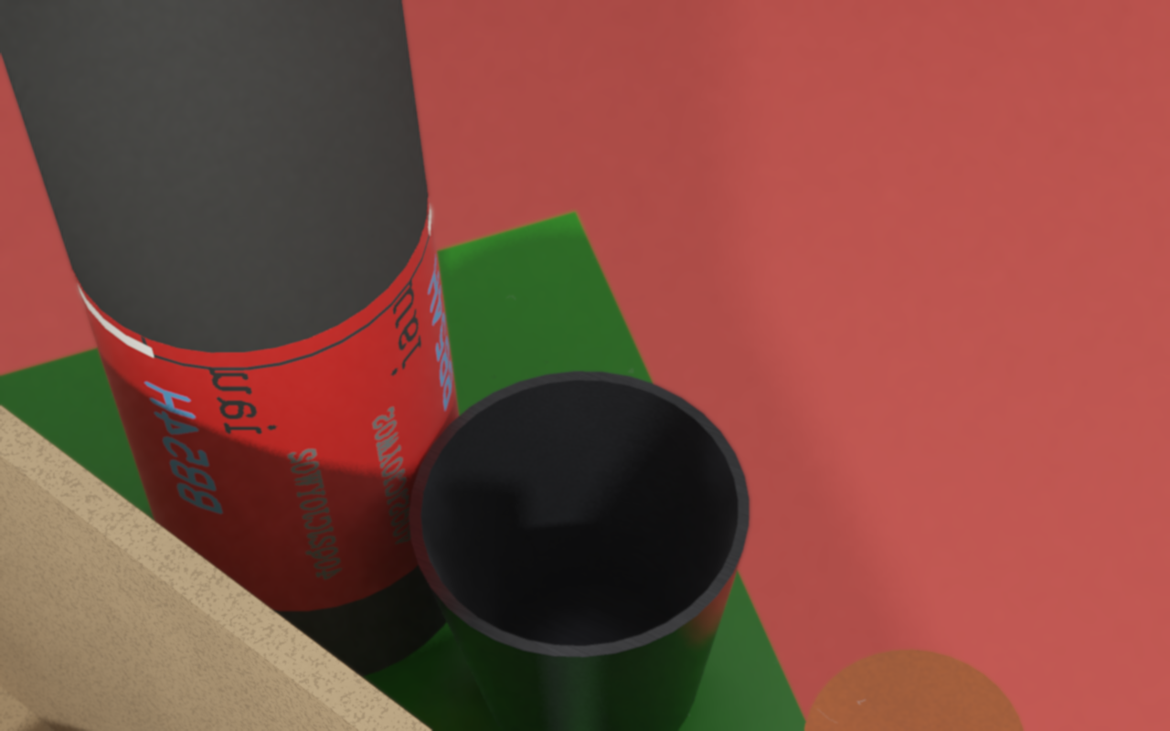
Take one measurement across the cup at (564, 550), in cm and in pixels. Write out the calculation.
Physical span ≈ 8.2 cm
Edge pixels: (414, 550), (743, 550)
Span in pixels = 743 - 414 = 329 px
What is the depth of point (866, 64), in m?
1.94
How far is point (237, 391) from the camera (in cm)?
56.2
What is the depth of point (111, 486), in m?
0.72
